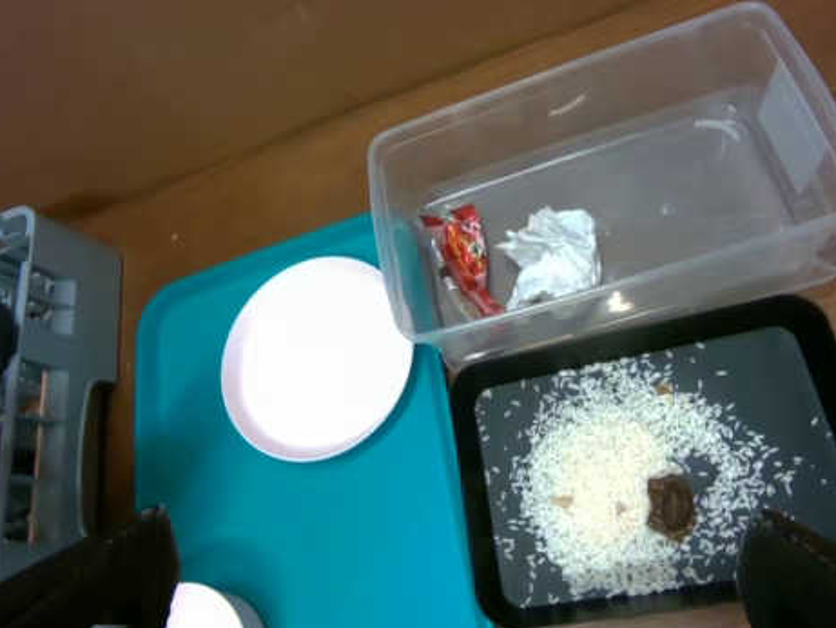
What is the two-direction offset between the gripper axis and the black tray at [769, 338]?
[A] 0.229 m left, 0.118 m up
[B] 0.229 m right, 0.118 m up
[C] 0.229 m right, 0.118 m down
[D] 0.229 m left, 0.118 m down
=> [C]
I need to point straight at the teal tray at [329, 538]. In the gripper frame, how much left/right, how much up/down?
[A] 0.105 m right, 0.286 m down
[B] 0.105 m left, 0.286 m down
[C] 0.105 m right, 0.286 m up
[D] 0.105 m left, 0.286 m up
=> [B]
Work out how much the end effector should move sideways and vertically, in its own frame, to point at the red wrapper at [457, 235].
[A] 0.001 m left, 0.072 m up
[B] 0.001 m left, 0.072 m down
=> [B]
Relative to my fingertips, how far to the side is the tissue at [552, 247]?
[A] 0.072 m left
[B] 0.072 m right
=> [B]
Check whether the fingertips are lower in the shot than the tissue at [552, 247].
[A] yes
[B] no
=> [A]
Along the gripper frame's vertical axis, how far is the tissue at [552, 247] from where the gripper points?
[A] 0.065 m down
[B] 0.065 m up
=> [A]
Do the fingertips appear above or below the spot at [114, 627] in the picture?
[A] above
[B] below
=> [A]
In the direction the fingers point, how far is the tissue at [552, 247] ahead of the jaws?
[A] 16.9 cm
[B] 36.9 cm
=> [B]
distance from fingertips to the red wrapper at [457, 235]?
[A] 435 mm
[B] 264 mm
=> [A]
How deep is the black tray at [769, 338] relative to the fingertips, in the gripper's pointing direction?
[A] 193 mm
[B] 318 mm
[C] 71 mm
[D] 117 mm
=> [B]
